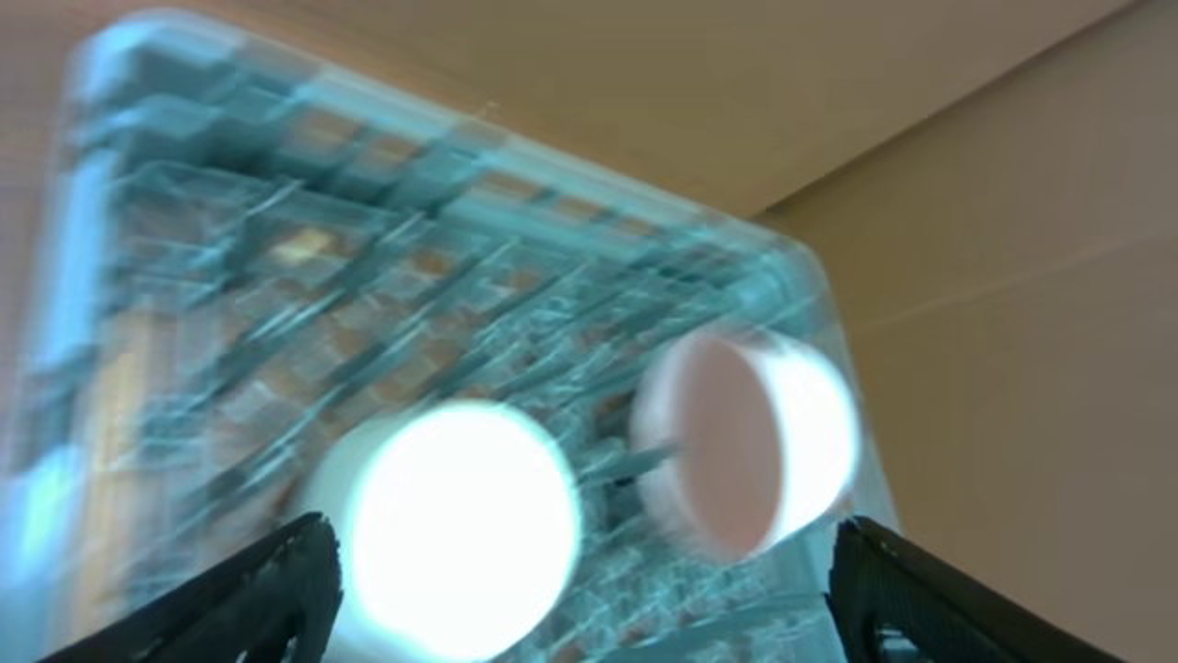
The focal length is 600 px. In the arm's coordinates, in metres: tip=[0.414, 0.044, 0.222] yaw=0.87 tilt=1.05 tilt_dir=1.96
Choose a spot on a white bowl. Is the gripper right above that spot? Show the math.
White bowl: at (438, 488)
Spot straight below the gripper: (259, 585)
Offset right in the picture ≈ 0.038 m
Offset up in the picture ≈ 0.034 m
Picture right, in the arm's axes = (cos(yaw), sin(yaw)) = (cos(0.87), sin(0.87)) = (0.645, 0.764)
Picture up, in the arm's axes = (-sin(yaw), cos(yaw)) = (-0.764, 0.645)
Move = offset right · picture right + offset up · picture up = 0.038 · (0.645, 0.764) + 0.034 · (-0.764, 0.645) = (-0.001, 0.051) m
New position = tip + move = (0.414, 0.044) + (-0.001, 0.051) = (0.413, 0.095) m
Distance to move = √((-0.001)² + 0.051²) = 0.051 m
Lined up (within 0.02 m)? 0.051 ≥ 0.02, so no
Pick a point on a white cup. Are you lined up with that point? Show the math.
White cup: at (746, 398)
Spot straight below the gripper: (259, 585)
Offset right in the picture ≈ 0.148 m
Offset up in the picture ≈ 0.077 m
Picture right, in the arm's axes = (cos(yaw), sin(yaw)) = (cos(0.87), sin(0.87)) = (0.645, 0.764)
Picture up, in the arm's axes = (-sin(yaw), cos(yaw)) = (-0.764, 0.645)
Move = offset right · picture right + offset up · picture up = 0.148 · (0.645, 0.764) + 0.077 · (-0.764, 0.645) = (0.037, 0.163) m
New position = tip + move = (0.414, 0.044) + (0.037, 0.163) = (0.451, 0.207) m
Distance to move = √(0.037² + 0.163²) = 0.167 m
Lined up (within 0.02 m)? 0.167 ≥ 0.02, so no
